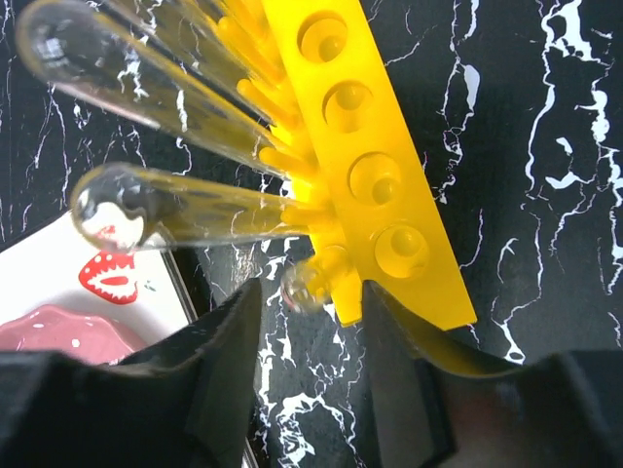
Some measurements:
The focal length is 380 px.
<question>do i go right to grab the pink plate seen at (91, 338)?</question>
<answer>No</answer>
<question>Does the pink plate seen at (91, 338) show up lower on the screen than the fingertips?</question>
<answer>Yes</answer>
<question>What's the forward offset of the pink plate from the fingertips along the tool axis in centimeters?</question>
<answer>4.6 cm</answer>
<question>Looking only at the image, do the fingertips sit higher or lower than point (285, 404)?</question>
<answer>Higher</answer>
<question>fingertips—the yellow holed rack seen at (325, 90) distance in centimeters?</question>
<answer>8.1 cm</answer>
